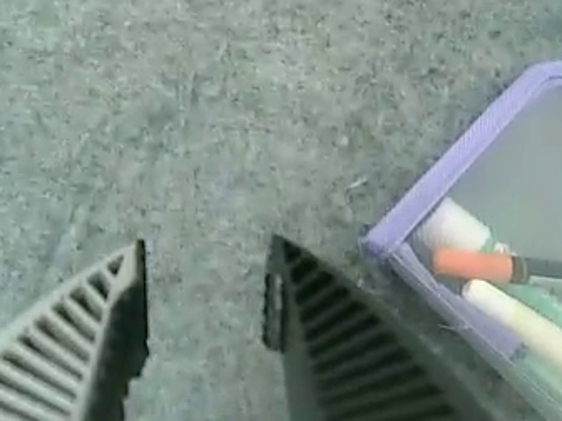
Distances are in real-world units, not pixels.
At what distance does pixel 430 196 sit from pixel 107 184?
0.415ft

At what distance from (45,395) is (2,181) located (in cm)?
19.6

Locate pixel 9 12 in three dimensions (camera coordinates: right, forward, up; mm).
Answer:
(-109, 291, 80)

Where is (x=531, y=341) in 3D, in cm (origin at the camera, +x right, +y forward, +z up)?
(8.6, 27.7, -4.5)

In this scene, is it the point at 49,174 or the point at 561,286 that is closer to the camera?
the point at 49,174

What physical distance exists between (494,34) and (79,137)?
0.19 meters

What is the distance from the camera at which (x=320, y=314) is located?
113 millimetres

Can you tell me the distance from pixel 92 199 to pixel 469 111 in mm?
161

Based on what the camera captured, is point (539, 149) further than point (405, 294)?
Yes

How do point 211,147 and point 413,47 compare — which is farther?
point 413,47

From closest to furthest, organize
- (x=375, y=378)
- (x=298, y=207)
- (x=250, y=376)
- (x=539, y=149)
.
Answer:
(x=375, y=378)
(x=250, y=376)
(x=298, y=207)
(x=539, y=149)

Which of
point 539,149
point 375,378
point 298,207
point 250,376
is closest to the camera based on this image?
point 375,378

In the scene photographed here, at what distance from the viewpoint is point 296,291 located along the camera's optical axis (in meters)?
0.12

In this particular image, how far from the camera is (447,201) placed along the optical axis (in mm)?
310

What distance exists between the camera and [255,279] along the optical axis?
0.935 ft

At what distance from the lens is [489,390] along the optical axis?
0.912ft

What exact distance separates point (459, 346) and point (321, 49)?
0.425ft

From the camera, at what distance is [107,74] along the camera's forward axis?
0.964ft

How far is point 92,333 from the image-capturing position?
10.6cm

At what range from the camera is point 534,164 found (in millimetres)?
324

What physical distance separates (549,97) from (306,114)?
0.354 feet

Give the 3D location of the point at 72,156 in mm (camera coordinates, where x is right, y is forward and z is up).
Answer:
(-79, 282, 20)

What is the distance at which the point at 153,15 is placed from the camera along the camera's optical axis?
305 mm
